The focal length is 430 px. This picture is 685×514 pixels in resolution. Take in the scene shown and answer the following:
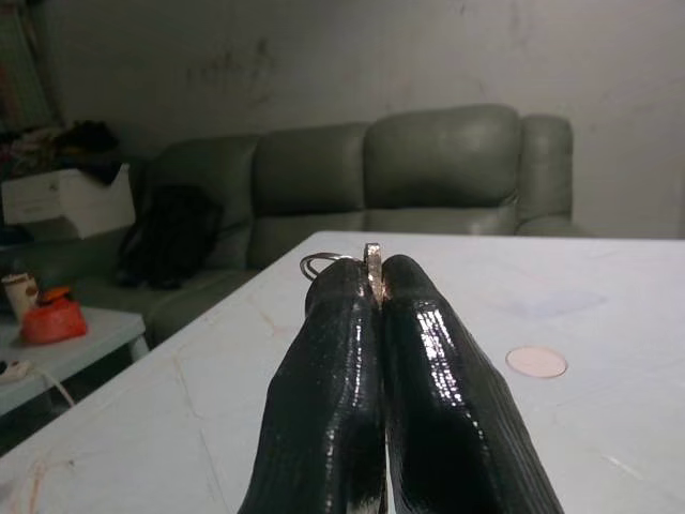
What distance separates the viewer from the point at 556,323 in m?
0.44

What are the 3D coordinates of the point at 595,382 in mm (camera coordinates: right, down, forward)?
(202, 105, 347)

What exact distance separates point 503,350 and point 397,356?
374 mm

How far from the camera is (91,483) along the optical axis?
0.29 meters

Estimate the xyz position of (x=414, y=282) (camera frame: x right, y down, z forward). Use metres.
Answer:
(0.014, 0.006, 0.083)

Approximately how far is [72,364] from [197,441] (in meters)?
0.91

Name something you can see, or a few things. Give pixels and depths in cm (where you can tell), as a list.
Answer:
- thin ring [304,265]
- small round disc [536,363]: 38.0 cm

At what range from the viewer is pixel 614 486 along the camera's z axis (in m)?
0.25

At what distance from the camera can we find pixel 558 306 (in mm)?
479

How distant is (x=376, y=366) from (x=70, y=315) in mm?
1313

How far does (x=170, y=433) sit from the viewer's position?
1.104ft

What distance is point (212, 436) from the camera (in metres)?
0.33

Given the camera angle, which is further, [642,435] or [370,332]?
[642,435]

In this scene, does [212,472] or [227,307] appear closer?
[212,472]

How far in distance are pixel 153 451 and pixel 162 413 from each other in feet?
0.15

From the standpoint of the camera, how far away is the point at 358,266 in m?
0.09

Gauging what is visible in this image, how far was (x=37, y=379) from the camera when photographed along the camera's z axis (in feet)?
3.21
